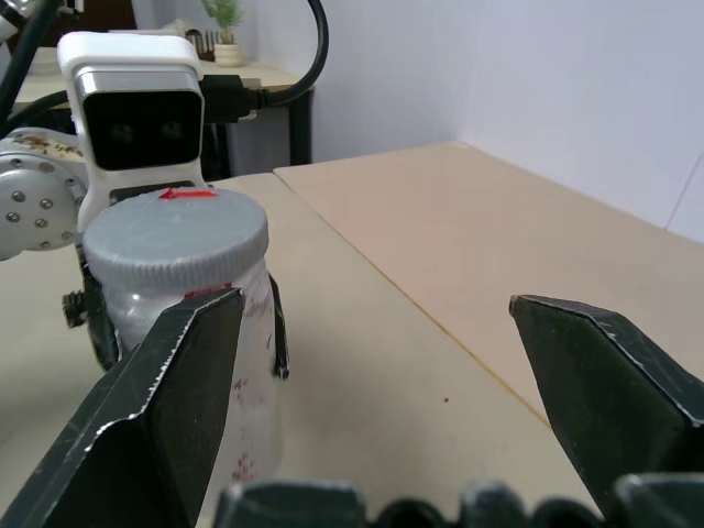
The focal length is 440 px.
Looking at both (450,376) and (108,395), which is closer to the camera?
(108,395)

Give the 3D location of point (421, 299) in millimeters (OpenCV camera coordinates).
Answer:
(73, 35, 420)

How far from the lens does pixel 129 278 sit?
0.106 meters

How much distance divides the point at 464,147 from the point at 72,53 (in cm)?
83.5

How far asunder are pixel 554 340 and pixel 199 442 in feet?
0.222

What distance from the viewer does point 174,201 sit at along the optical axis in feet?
0.444

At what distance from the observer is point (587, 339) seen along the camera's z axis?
7.4cm

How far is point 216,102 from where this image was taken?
0.178 meters

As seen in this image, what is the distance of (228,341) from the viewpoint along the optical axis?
0.092 metres

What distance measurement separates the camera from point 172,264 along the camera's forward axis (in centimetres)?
10.5

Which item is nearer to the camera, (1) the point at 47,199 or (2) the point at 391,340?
(1) the point at 47,199

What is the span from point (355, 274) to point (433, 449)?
0.704 feet

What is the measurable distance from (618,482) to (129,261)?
0.109 metres

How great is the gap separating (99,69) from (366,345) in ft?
0.899

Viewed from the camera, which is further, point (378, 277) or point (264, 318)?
point (378, 277)

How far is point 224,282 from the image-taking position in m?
0.114

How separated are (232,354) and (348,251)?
0.403 meters

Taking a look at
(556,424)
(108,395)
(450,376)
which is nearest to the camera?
(108,395)

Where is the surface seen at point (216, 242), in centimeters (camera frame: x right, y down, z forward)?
(-3.4, -0.5, 11.3)

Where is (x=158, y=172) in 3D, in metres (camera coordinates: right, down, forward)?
(-0.078, -0.038, 0.180)

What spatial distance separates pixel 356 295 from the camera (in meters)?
0.424

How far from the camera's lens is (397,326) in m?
0.386

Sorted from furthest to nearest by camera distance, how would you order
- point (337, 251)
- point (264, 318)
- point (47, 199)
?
1. point (337, 251)
2. point (47, 199)
3. point (264, 318)
